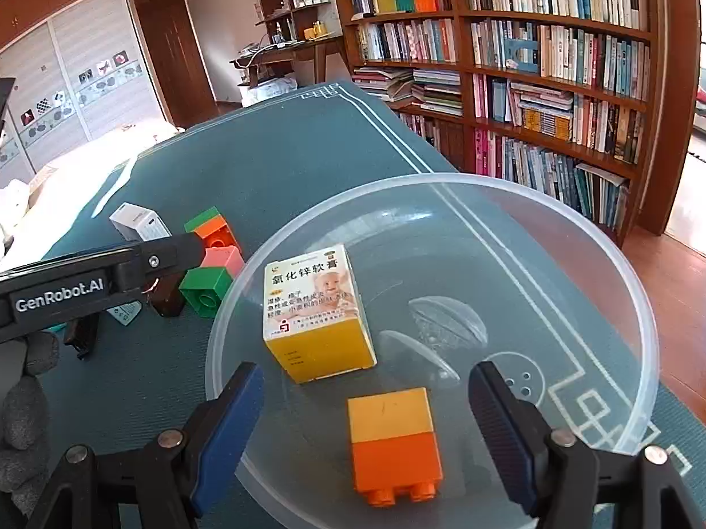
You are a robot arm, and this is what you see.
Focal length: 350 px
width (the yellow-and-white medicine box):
1.8 inches
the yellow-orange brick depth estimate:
4.6 inches
